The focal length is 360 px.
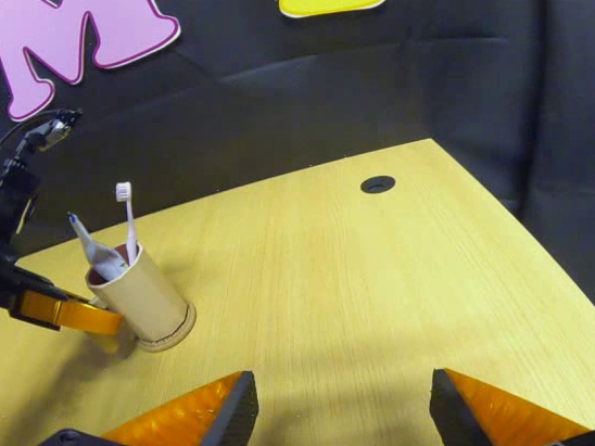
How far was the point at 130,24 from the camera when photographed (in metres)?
0.403

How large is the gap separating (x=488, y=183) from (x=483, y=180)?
1.3 centimetres

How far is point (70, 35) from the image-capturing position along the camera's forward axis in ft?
1.273

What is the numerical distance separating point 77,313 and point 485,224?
446 mm

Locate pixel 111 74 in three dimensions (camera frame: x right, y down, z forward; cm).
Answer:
(-30.4, -26.9, 45.5)

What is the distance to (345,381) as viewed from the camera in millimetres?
255

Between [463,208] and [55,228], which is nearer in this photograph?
[463,208]

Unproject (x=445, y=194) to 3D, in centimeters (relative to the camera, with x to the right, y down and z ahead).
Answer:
(19.6, -4.3, 43.2)

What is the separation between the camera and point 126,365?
1.079 ft

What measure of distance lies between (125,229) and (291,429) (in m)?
0.557

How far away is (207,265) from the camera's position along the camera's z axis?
456 millimetres

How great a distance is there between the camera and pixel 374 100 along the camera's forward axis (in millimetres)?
535

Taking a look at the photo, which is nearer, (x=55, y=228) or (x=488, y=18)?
(x=488, y=18)

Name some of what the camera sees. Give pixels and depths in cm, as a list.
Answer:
- wooden desktop (337, 316): 31.9 cm
- cup (142, 296): 32.8 cm

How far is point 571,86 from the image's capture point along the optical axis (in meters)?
0.398

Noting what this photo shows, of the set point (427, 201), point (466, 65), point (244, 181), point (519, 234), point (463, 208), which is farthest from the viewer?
point (244, 181)

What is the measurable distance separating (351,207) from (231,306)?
220mm

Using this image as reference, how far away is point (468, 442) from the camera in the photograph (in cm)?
8.1
